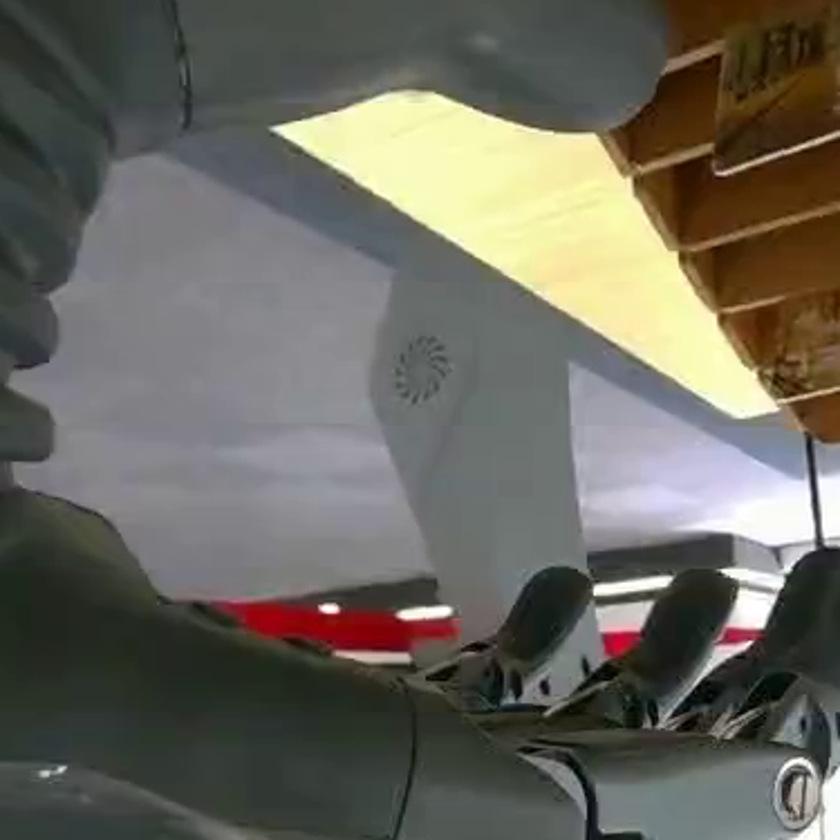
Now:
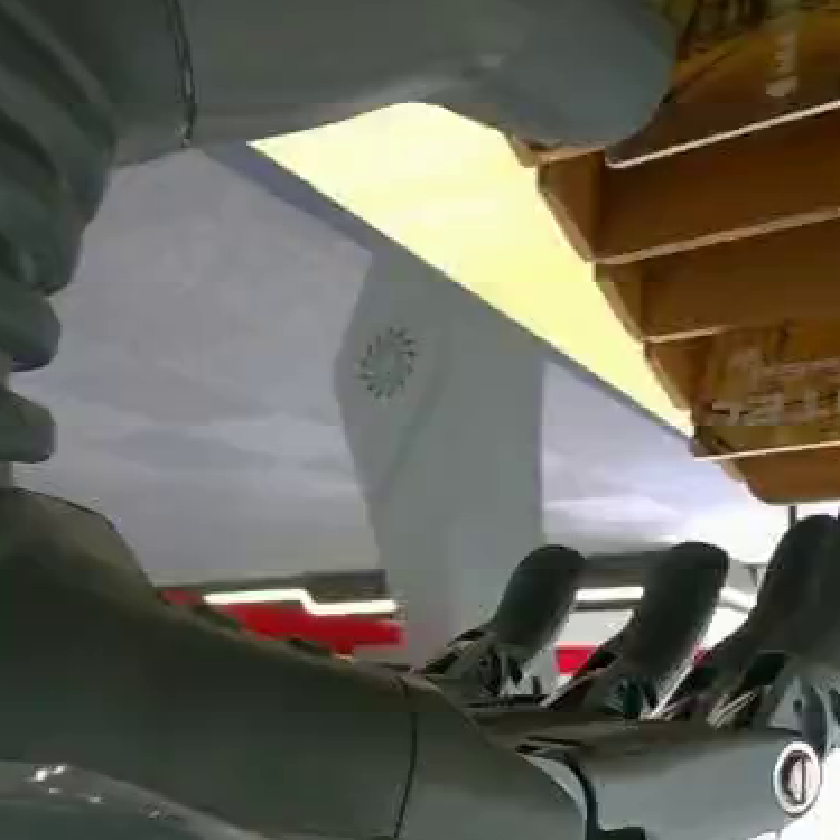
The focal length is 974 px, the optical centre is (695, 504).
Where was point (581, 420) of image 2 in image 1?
[612, 418]
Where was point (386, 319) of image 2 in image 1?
[415, 329]
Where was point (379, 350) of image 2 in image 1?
[412, 359]
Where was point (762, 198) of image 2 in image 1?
[817, 187]
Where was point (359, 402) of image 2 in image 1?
[394, 406]
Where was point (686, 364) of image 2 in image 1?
[753, 329]
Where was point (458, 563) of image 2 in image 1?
[504, 556]
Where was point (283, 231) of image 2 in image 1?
[302, 253]
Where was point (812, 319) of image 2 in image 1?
out of view
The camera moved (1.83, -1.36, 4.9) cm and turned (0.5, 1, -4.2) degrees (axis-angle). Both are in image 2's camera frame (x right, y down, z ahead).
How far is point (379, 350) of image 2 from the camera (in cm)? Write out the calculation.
Match in image 1: (412, 359)
Lens distortion: small
With the camera's turn undone = (412, 359) rotated by (-0.5, -1, 4.2) degrees = (405, 346)
Shift in x = 405 - 379 = 26 px
Pixels from centre = 405 - 695 = -290 px
Depth = (focal length * move right - pixels from centre * move ahead) / shift = (974 * 1.83 - (-290) * 4.9) / 26 = (1782.42 - (-1421)) / 26 = 3203.42 / 26 = 123.2 cm
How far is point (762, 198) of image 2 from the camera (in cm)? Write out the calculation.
Match in image 1: (817, 187)
Lens distortion: small
With the camera's turn undone = (817, 187) rotated by (-0.5, -1, 4.2) degrees = (822, 206)
Shift in x = 822 - 762 = 60 px
Pixels from centre = 822 - 695 = 127 px
Depth = (focal length * move right - pixels from centre * move ahead) / shift = (974 * 1.83 - 127 * 4.9) / 60 = (1782.42 - 622.3) / 60 = 1160.12 / 60 = 19.3 cm
